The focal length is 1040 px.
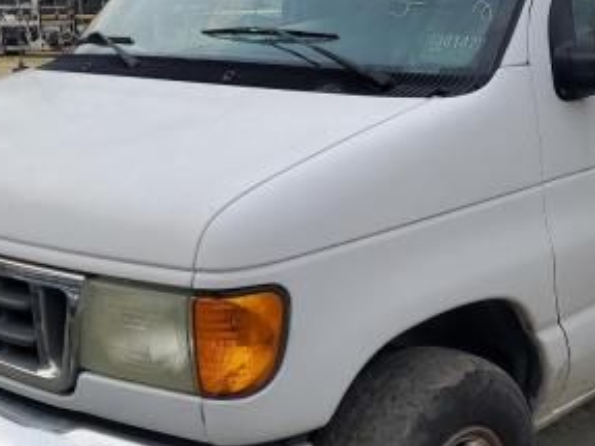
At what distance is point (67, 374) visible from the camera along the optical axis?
2316 millimetres

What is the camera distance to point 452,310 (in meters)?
2.59

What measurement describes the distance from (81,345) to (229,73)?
0.95 metres

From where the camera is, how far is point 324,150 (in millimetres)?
2278

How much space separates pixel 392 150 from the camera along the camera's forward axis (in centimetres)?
234

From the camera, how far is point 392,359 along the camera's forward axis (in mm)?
2522

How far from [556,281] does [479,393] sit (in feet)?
1.46

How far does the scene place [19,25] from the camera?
29651 mm

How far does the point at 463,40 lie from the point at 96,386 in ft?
4.15

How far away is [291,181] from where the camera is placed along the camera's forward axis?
2.18 metres

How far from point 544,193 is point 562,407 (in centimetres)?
72

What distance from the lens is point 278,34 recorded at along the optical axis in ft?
9.73

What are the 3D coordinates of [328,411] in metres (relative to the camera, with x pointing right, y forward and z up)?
(0.07, 2.27, -0.41)

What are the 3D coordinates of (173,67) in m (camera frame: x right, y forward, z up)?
(-0.36, 3.08, 0.45)

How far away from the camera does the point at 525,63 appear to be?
104 inches

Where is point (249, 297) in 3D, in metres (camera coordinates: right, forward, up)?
(-0.09, 2.11, -0.15)
